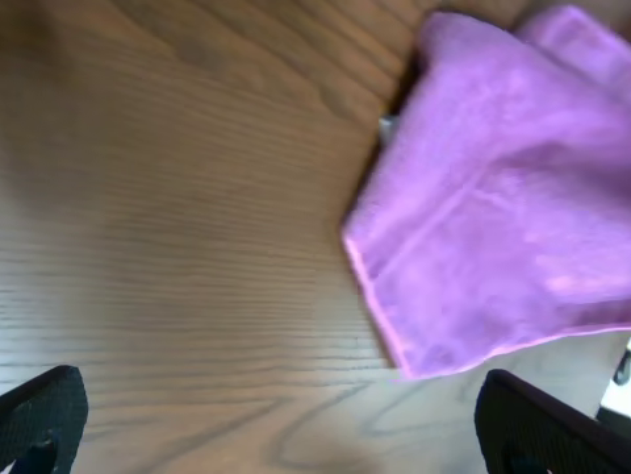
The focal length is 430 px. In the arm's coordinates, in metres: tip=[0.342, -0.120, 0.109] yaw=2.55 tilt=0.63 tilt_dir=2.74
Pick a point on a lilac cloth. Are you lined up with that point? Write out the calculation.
Lilac cloth: at (519, 224)
Spot straight below the gripper: (114, 237)
Offset right in the image ≈ 0.274 m
Offset up in the image ≈ -0.031 m, after correcting for the viewing angle (in raw pixels, the point is above the landing spot)
Image right, in the arm's axes = (cos(yaw), sin(yaw)) = (cos(2.55), sin(2.55)) = (-0.830, 0.558)
Image up, in the arm's axes = (-sin(yaw), cos(yaw)) = (-0.558, -0.830)
Move = offset right * image right + offset up * image up = 0.274 * (-0.830, 0.558) + (-0.031) * (-0.558, -0.830) = (-0.210, 0.179) m
New position = tip + move = (0.342, -0.120) + (-0.210, 0.179) = (0.132, 0.059) m
Distance to move = sqrt((-0.210)^2 + 0.179^2) = 0.276 m
Lined up (within 0.02 m)? 0.276 >= 0.02, so no
